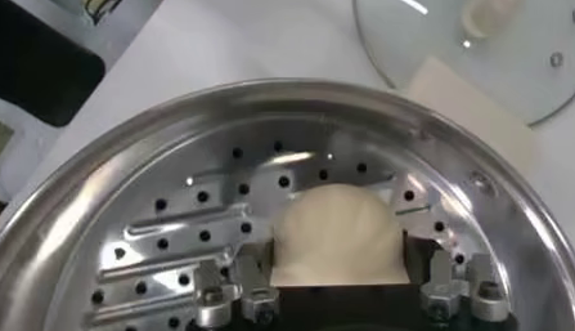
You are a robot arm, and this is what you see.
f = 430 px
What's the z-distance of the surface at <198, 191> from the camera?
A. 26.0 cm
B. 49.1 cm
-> A
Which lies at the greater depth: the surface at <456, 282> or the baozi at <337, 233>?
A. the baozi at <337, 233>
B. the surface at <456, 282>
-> A
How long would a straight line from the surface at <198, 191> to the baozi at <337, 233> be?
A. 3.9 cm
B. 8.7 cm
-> B
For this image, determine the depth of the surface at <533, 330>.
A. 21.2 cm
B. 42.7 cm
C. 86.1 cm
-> A
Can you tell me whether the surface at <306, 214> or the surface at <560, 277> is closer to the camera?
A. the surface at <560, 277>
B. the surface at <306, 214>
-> A
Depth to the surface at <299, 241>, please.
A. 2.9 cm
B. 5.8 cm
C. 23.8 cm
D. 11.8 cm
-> C
